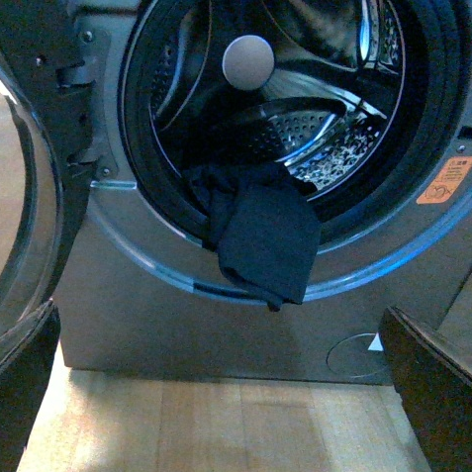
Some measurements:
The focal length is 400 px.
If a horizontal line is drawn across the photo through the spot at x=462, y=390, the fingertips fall above it.
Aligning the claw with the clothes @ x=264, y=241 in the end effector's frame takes 10.2 centimetres to the right and 18.9 centimetres down.
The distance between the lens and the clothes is 51.4 centimetres.
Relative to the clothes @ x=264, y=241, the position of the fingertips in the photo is lower.
